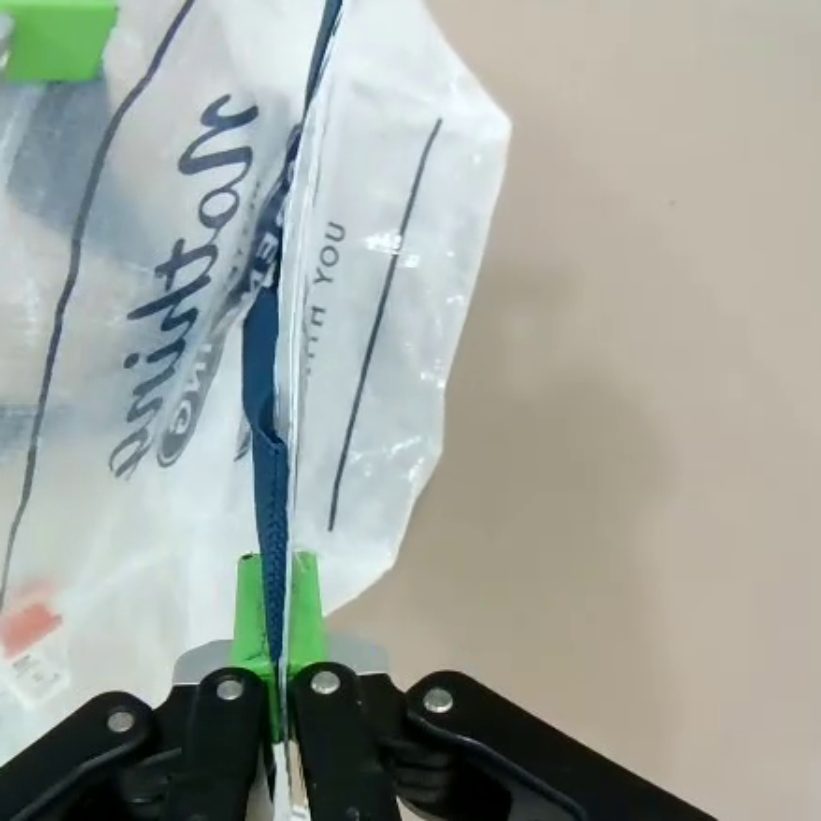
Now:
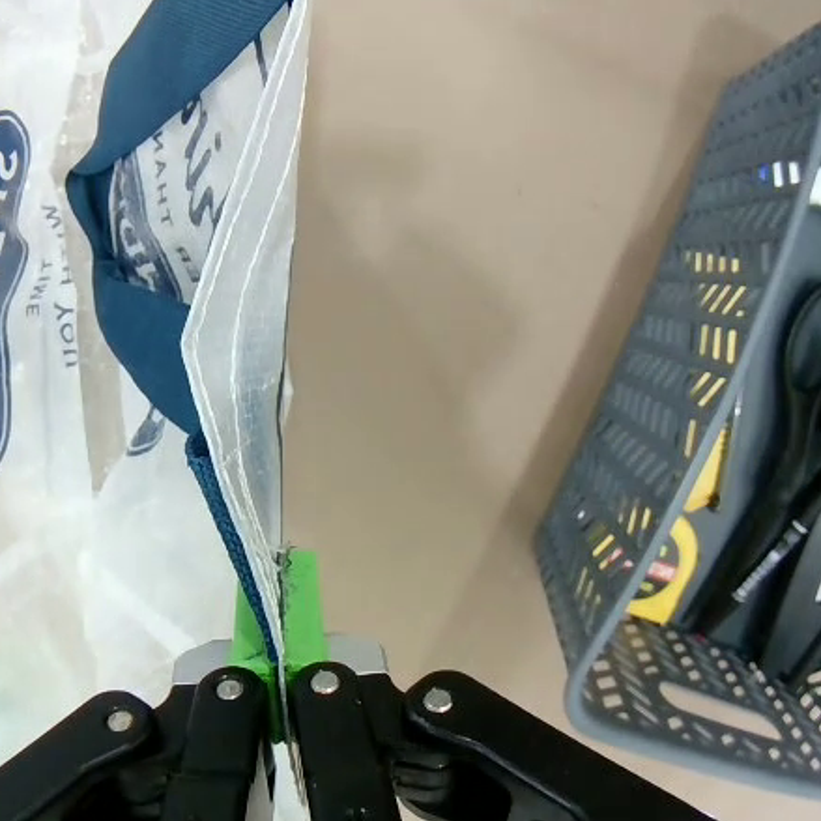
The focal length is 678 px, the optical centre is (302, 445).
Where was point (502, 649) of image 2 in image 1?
[497, 643]
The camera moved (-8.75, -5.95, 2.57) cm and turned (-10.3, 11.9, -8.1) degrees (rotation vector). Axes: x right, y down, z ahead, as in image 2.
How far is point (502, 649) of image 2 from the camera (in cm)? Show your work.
Same point in image 1: (497, 643)
Lens distortion: too large to triangulate
Depth by eye ≈ 33.9 cm
